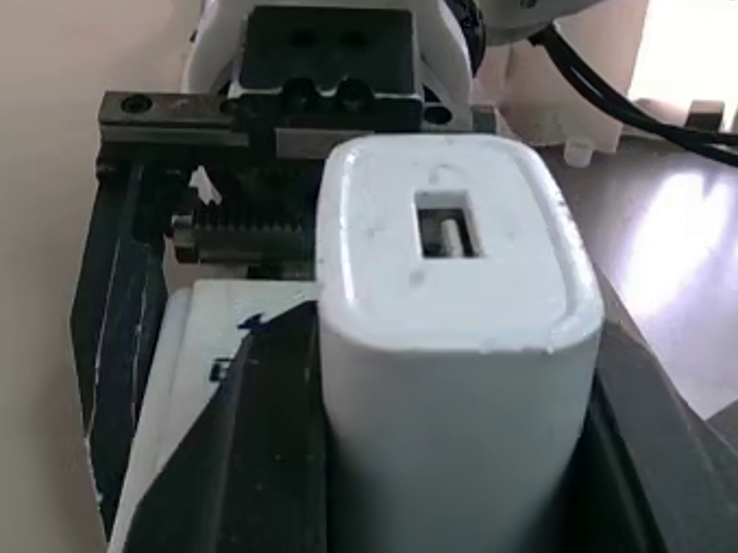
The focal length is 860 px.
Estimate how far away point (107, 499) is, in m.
0.136
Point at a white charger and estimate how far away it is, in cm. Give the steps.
Location: (456, 397)
Edge pixels: (329, 420), (582, 420)
Apparent size = 582 − 329 = 253 px
Real size ≈ 2.0 cm
Depth = focal length × real size ÷ apparent size = 860 × 2.0 ÷ 253 = 6.8 cm
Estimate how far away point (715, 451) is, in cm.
6.6
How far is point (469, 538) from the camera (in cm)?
7.1
